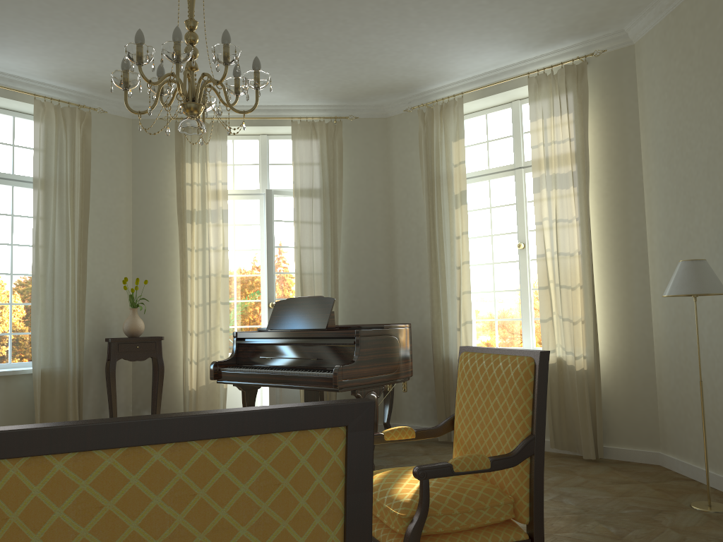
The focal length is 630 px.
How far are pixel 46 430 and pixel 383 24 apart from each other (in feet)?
15.5

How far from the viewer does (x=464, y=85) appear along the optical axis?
631 centimetres

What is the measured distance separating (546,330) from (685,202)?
157 cm

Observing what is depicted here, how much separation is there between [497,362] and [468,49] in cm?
375

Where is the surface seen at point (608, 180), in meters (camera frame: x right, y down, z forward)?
(2.13, -0.78, 5.39)

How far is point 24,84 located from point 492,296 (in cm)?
501

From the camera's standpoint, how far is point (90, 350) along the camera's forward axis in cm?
632

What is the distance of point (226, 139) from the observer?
6.73m

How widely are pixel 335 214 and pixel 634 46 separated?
10.5ft

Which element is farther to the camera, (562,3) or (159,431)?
(562,3)

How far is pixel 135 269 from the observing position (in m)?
6.72

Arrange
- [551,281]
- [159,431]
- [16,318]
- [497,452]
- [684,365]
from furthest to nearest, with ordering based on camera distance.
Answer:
[16,318], [551,281], [684,365], [497,452], [159,431]

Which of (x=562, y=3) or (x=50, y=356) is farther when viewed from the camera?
(x=50, y=356)

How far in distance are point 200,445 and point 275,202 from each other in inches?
239

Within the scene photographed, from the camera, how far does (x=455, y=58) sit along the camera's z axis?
5.75 m

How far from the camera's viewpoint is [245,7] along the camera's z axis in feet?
15.5

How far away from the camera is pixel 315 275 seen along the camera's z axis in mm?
6685

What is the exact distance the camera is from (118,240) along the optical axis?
6.62 meters

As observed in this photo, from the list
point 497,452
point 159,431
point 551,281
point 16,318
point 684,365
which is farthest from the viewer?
point 16,318

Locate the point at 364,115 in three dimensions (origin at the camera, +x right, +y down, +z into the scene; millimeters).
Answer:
(36, -1745, 7016)

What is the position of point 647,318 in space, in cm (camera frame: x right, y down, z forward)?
(235, 39, 514)

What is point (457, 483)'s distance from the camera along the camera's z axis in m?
2.48

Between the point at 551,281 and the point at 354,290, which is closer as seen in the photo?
the point at 551,281
